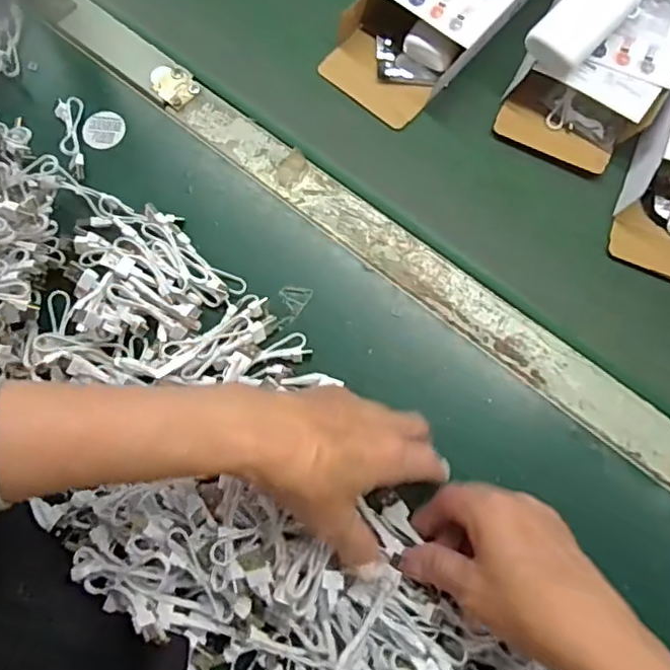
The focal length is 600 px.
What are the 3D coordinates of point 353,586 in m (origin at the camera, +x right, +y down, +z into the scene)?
(0.009, 0.146, 0.384)

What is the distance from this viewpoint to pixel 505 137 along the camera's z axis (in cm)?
48.2

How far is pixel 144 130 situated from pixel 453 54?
260 millimetres

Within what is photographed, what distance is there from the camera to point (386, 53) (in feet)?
1.617

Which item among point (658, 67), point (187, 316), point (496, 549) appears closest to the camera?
point (496, 549)

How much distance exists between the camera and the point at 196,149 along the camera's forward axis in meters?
0.459

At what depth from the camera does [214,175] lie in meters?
0.453

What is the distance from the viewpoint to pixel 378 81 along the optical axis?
0.490 meters

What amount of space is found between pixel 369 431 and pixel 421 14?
1.093 ft

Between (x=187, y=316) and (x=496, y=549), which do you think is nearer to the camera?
(x=496, y=549)

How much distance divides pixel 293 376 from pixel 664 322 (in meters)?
0.289

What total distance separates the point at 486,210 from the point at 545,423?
17.7cm

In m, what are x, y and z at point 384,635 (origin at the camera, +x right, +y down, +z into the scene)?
(0.027, 0.170, 0.379)

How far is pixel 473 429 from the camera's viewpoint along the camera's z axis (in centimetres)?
43.0

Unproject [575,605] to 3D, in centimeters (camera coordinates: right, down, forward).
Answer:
(11.1, 12.3, 30.7)

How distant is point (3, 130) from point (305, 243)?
9.93 inches

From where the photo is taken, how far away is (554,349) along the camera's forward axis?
44.8cm

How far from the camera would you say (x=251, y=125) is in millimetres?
477

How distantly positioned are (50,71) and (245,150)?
185 mm

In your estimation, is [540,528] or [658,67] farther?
[658,67]

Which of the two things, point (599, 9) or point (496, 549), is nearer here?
point (496, 549)

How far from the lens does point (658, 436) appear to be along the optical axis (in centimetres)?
43.6

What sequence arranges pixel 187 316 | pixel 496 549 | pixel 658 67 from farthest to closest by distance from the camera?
pixel 658 67
pixel 187 316
pixel 496 549
